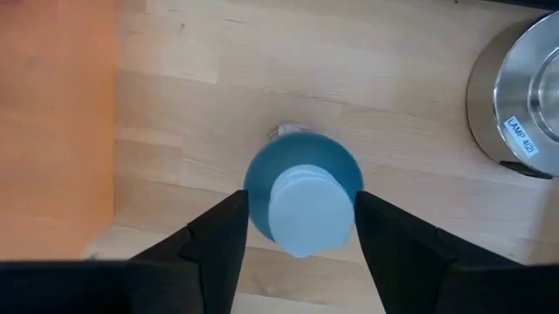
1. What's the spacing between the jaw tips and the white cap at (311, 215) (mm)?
~21 mm.
